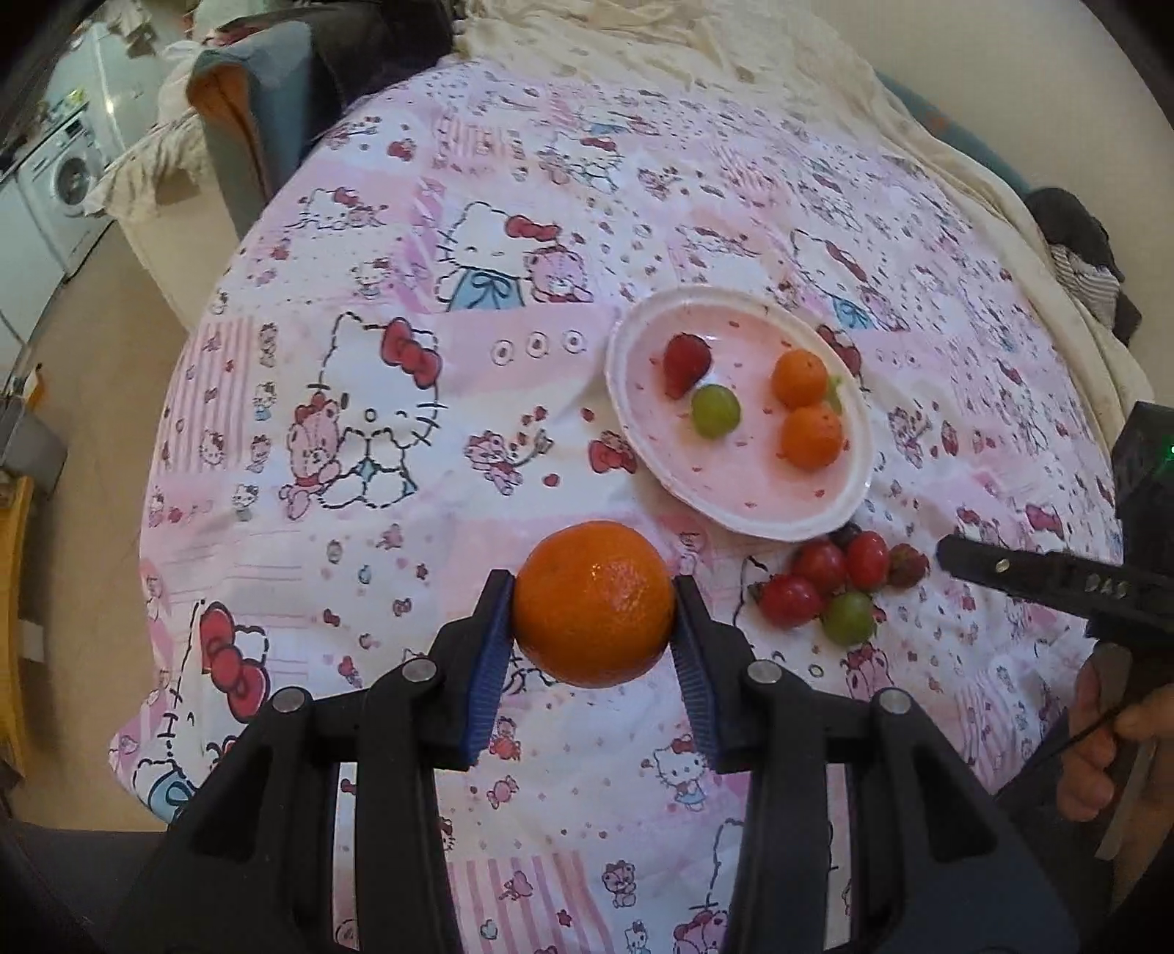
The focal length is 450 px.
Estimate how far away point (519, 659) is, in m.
0.20
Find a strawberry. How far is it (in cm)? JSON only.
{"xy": [687, 356], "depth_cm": 27.8}
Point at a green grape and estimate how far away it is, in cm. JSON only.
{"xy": [715, 405], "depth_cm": 26.7}
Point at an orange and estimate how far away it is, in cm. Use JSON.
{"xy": [593, 591], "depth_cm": 9.7}
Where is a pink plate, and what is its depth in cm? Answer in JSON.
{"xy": [735, 478], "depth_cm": 27.3}
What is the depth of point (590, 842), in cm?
14.1
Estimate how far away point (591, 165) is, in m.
0.39
